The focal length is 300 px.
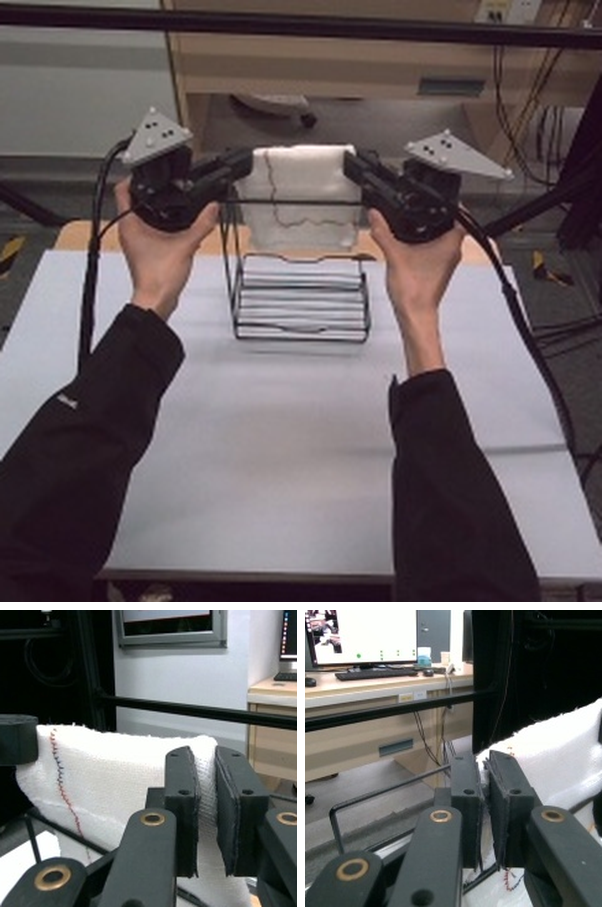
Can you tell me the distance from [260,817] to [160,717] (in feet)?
5.14

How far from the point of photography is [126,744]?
147 mm

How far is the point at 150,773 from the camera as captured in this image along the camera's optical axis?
128mm

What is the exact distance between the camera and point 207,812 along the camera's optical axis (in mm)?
97

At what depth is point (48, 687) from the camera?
1479 millimetres

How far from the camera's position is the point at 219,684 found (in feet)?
4.38

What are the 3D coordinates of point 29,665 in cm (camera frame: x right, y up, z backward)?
(-53.0, 41.9, -137.5)

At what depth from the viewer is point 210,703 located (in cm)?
139.9

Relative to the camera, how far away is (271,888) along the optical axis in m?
0.07

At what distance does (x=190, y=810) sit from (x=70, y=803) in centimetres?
11.6

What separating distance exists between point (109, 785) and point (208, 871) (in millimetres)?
70

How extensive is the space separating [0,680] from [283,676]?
1.28 meters

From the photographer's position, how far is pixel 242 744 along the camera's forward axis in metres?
1.38

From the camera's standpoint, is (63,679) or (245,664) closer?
(245,664)

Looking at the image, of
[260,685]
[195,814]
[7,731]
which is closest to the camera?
[195,814]

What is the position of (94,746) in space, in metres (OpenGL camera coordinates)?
(-0.028, 0.007, -0.159)

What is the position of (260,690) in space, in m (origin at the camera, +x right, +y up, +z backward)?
(0.489, 0.298, -1.248)

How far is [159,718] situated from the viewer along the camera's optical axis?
163.5 centimetres

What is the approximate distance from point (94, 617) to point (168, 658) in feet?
1.28

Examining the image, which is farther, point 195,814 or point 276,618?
point 276,618

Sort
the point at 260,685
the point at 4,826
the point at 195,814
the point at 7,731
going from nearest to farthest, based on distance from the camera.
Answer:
the point at 195,814
the point at 7,731
the point at 260,685
the point at 4,826

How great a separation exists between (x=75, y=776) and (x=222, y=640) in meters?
1.25

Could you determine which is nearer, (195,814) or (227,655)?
(195,814)
